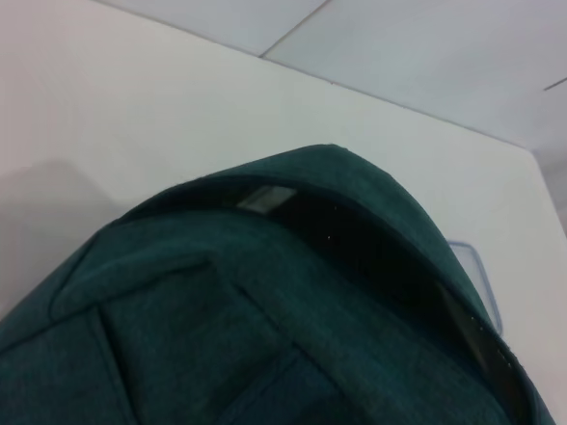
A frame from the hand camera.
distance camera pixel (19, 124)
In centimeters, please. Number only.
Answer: 32.7
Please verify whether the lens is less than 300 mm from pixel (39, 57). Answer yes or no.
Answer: No
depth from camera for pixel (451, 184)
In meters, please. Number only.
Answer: 0.695
